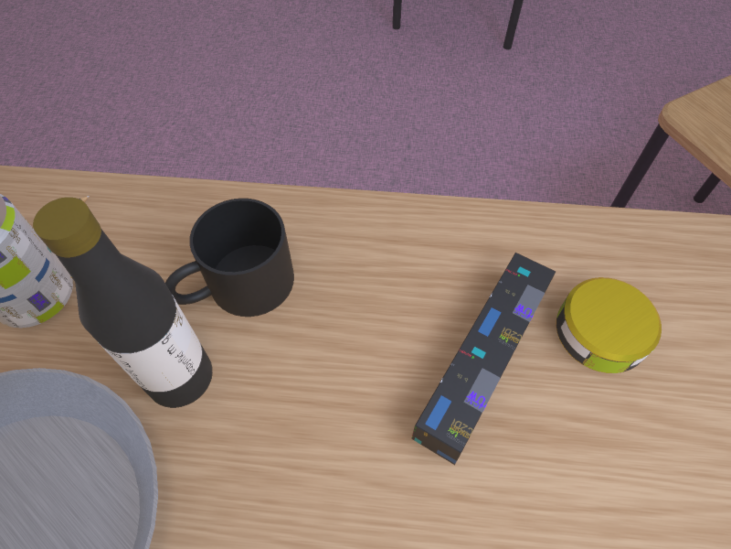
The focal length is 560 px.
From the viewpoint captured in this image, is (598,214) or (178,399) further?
(598,214)

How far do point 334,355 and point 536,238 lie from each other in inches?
9.73

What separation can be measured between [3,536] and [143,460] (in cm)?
12.0

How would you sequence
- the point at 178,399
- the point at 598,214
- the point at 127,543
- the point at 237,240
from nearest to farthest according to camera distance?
the point at 127,543 → the point at 178,399 → the point at 237,240 → the point at 598,214

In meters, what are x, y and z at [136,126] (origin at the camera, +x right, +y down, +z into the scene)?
(-0.677, -0.437, 1.651)

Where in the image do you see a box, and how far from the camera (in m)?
(482, 359), 0.472 m

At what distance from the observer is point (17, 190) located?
2.040 ft

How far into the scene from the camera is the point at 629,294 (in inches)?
20.07

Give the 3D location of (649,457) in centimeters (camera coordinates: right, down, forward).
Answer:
(23.7, 15.2, 46.7)

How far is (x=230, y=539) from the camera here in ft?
1.423

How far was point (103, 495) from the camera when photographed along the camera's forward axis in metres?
0.447

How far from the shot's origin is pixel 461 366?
18.44 inches

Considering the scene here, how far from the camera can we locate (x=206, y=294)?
52.6cm

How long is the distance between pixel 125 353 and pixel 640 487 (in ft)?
1.357

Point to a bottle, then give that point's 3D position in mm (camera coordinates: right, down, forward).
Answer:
(126,306), at (-155, 21, 361)

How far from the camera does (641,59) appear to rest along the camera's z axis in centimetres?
181.1

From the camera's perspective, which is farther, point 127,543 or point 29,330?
point 29,330

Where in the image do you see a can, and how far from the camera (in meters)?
(608, 325), 0.493 meters

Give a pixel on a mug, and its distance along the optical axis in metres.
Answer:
(238, 249), 0.574 metres

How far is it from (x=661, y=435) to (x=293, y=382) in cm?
32.0

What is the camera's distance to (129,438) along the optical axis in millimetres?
453
